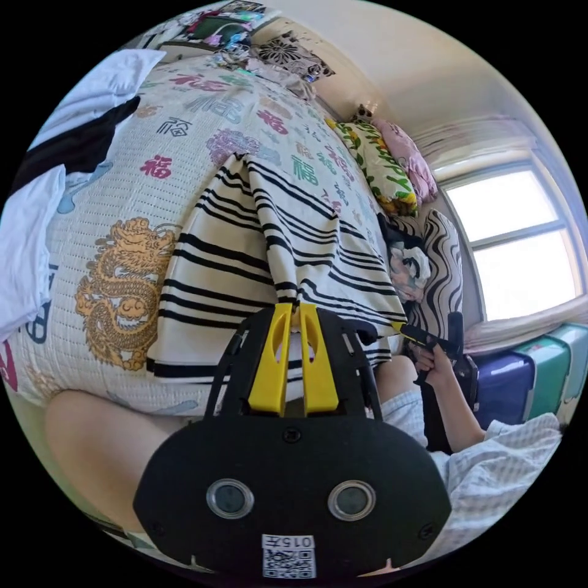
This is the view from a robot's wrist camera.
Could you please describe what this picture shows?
A fisheye view from a black gripper with yellow jaws shows it at a black-and-white striped cloth on a patterned bed, with other clothes on one side, a person's bare legs and hand nearby, and a bright window on the other side.

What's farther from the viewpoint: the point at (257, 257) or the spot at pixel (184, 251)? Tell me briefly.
That's the point at (257, 257).

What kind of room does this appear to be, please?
A bedroom

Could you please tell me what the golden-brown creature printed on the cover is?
A dragon

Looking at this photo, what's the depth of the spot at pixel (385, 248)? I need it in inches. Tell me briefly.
About 31.3 inches from the camera.

